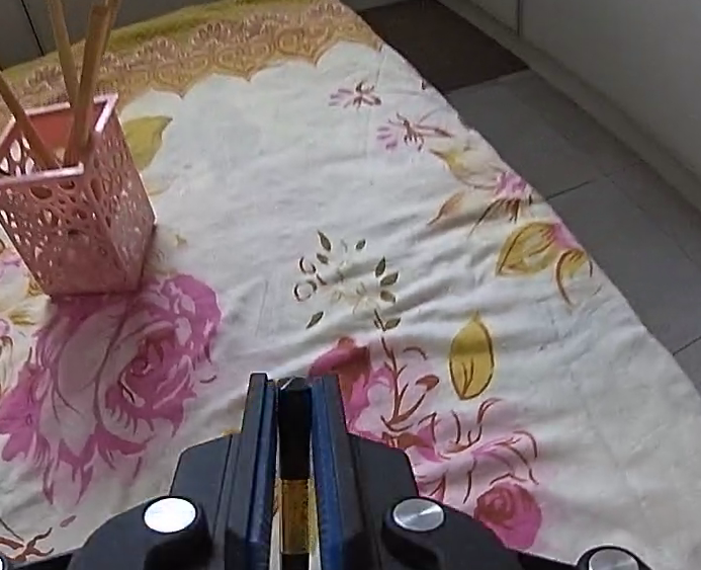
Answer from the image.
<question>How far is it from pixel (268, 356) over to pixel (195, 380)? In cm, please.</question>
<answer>4.1 cm</answer>
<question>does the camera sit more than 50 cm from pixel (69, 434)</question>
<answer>No</answer>
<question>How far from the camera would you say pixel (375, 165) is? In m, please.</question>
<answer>0.427 m</answer>
